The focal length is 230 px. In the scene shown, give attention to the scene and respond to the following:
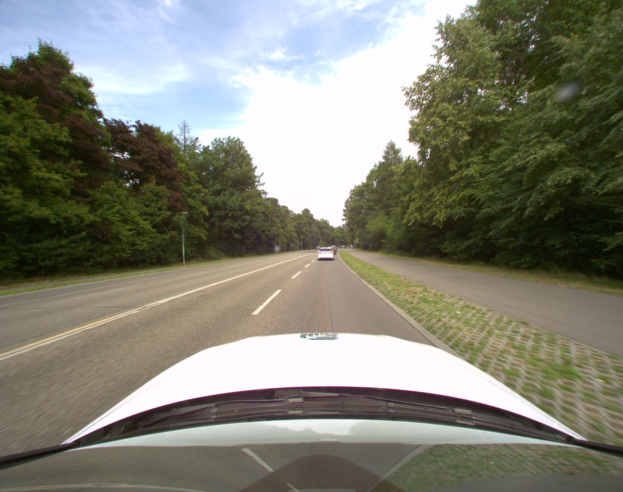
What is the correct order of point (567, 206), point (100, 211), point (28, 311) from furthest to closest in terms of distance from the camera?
point (100, 211) → point (567, 206) → point (28, 311)

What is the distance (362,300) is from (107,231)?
1804 cm

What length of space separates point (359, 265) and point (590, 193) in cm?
1179

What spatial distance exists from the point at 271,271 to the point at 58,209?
1199 cm

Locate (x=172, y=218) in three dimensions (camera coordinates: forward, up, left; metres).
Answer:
(22.94, 2.54, 14.12)

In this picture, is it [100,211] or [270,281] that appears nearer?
[270,281]

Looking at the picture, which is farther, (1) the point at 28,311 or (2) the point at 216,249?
(2) the point at 216,249

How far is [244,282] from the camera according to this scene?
1010 cm

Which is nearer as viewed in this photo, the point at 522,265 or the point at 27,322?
the point at 27,322

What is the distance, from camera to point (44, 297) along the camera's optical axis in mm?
7489

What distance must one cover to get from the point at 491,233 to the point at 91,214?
25.5 metres

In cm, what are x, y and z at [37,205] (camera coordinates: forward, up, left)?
(1164, 194, 1389)

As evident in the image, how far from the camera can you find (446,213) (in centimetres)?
1495

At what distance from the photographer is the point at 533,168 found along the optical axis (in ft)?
28.7

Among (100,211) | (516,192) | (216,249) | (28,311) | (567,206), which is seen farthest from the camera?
(216,249)

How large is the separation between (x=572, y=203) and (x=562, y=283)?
2731 millimetres

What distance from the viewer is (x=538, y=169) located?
8660 millimetres

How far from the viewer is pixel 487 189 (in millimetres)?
14174

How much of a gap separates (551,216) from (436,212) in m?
7.96

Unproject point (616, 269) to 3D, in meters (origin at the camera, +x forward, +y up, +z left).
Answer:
(7.02, -0.73, -9.07)

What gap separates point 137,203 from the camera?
1991 centimetres

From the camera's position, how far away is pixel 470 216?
16869 mm

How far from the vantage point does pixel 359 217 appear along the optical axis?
172ft
